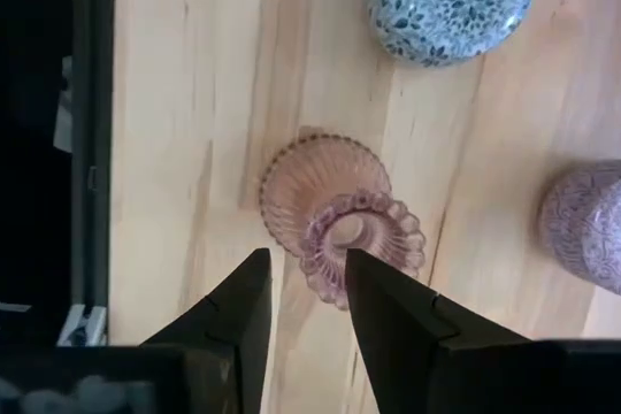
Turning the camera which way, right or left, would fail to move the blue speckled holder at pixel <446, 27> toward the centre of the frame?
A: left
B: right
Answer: A
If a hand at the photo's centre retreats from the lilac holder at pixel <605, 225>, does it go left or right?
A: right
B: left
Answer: B
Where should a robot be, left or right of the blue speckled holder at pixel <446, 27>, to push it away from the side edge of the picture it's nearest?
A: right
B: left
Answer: A
